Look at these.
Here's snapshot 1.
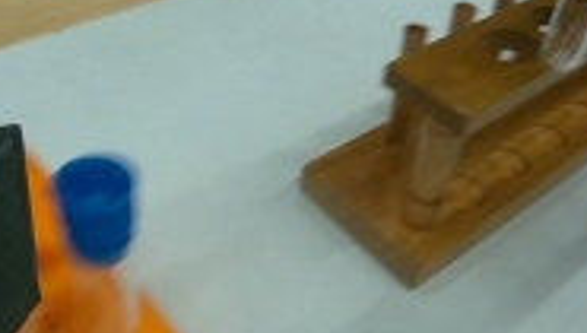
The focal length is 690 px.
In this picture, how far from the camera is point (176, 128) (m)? Around 0.324 m.
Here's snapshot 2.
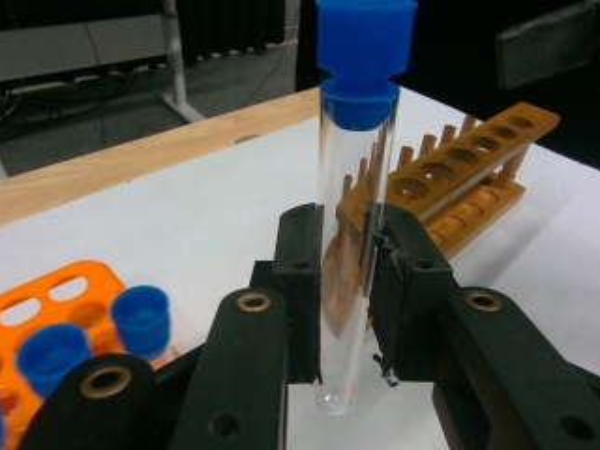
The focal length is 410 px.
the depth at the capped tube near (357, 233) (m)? Around 0.074 m.
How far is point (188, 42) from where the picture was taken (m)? Around 2.164 m.
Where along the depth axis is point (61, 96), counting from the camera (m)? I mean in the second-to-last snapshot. Around 0.334 m.
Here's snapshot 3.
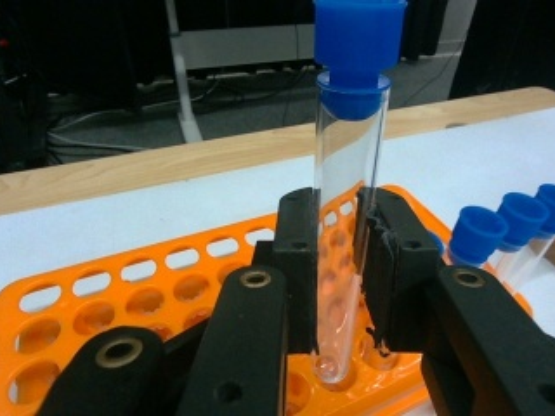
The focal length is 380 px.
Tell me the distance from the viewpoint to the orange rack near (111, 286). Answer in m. Around 0.194 m.
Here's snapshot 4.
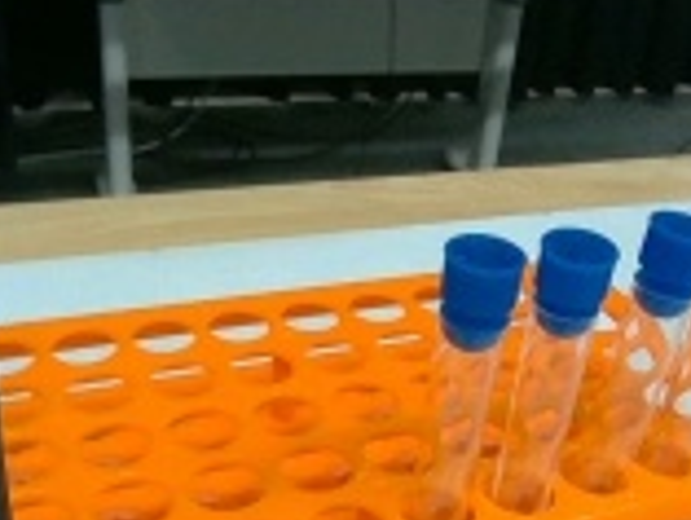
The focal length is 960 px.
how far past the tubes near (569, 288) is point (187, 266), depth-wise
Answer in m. Around 0.217 m.
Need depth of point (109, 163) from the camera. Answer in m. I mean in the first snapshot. Around 0.138 m.
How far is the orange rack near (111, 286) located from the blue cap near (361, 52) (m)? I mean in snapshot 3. Around 0.178 m.
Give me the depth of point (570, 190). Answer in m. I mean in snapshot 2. Around 0.404 m.
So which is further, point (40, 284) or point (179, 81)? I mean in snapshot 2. Point (179, 81).
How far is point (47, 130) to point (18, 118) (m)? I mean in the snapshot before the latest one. Around 0.417 m.
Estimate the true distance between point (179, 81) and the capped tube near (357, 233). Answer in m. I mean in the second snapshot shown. Around 1.815 m.
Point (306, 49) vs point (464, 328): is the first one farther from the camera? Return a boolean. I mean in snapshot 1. True
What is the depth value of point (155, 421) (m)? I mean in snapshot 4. Around 0.246 m.
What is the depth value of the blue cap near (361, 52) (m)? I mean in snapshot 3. Around 0.057 m.
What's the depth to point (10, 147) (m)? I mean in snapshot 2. Around 1.511 m.
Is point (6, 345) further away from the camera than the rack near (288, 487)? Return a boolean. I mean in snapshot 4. True
